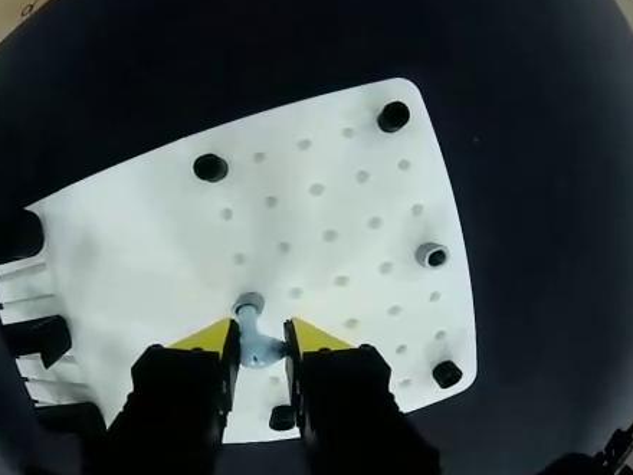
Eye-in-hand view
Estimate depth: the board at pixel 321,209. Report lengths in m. Around 0.126 m.
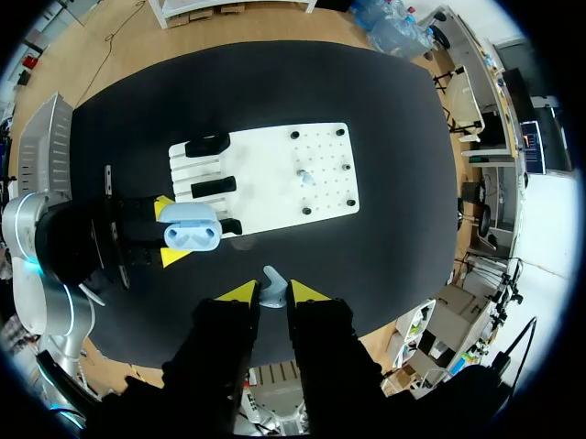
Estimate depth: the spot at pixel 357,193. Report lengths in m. Around 0.322 m.
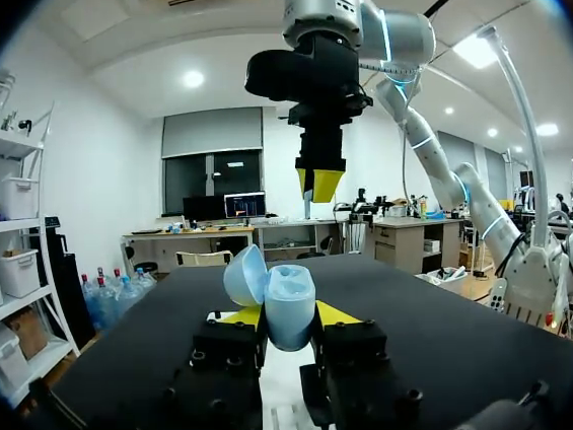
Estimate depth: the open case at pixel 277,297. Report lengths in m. Around 0.107 m.
